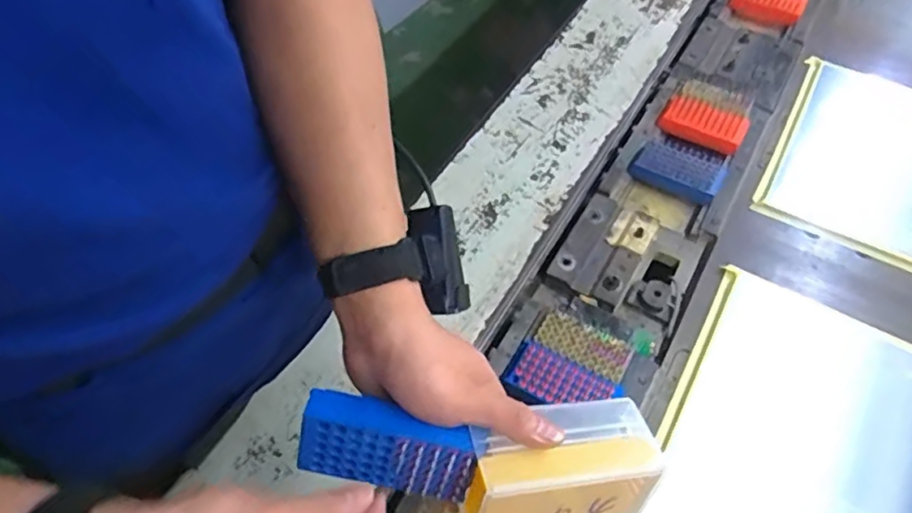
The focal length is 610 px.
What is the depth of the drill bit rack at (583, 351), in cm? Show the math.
Edge pixels: (540, 323), (628, 366)
Physical size ≈ 10.5 cm
Apparent size = √((628 − 540)² + (366 − 323)²) = 98 px
Distance = focal length × physical size ÷ apparent size = 610 × 10.5 ÷ 98 = 65.4 cm
